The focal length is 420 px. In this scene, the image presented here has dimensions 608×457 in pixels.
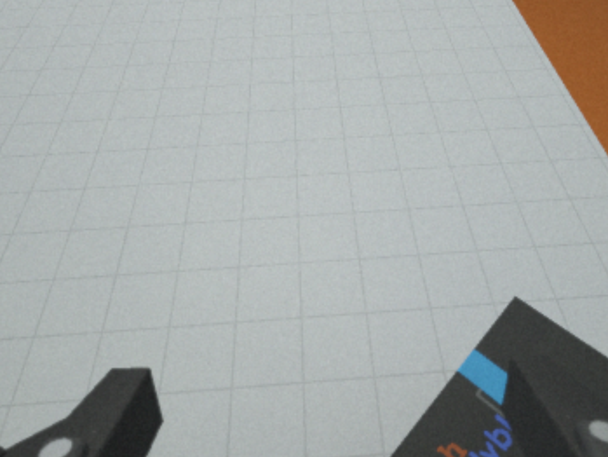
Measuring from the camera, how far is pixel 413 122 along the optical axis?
322 mm

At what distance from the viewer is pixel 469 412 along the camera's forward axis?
0.115m

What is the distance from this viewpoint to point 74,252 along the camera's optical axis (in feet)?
0.883

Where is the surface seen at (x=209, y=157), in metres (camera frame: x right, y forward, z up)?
(-0.065, 0.313, 0.049)

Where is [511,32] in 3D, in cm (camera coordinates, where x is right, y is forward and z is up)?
(19.6, 39.0, 18.1)

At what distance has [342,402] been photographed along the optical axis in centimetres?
19.9

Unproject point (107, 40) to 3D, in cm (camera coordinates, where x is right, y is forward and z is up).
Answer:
(-17.8, 41.8, 16.9)

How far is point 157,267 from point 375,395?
0.147m

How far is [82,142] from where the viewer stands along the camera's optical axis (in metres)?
0.332

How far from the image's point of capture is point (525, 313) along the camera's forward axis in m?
0.133

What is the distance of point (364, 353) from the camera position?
0.700ft

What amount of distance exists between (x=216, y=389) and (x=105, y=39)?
358mm

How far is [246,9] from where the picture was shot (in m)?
0.441

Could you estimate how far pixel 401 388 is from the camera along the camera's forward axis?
200 millimetres
